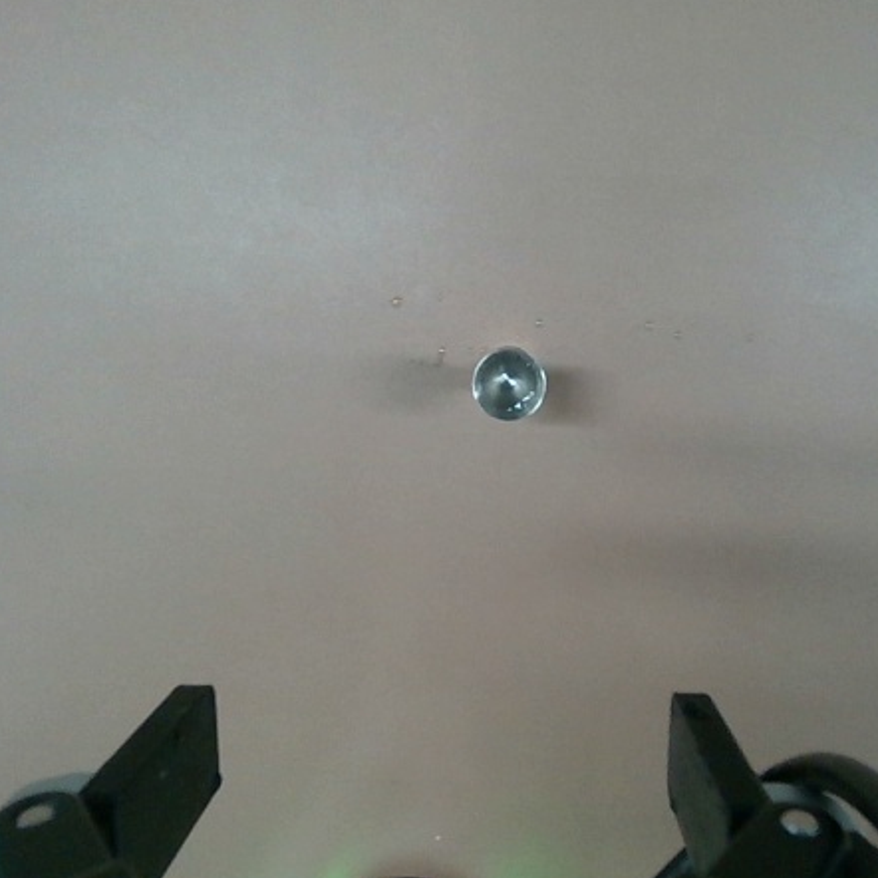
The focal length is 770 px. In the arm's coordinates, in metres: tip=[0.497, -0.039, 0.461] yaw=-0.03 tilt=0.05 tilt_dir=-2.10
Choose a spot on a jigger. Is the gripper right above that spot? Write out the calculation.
Jigger: pixel (507, 380)
Spot straight below the gripper: (494, 439)
Offset right in the picture ~ 0.012 m
Offset up in the picture ~ 0.053 m
Picture right, in the arm's axes = (cos(yaw), sin(yaw)) = (cos(-0.03), sin(-0.03)) = (1.000, -0.030)
Picture up, in the arm's axes = (-sin(yaw), cos(yaw)) = (0.030, 1.000)
Move = offset right * picture right + offset up * picture up = 0.012 * (1.000, -0.030) + 0.053 * (0.030, 1.000) = (0.014, 0.053) m
Target = tip + move = (0.497, -0.039) + (0.014, 0.053) = (0.511, 0.014) m
Length of the move = sqrt(0.014**2 + 0.053**2) = 0.055 m
Lined up (within 0.02 m)? 0.055 >= 0.02, so no
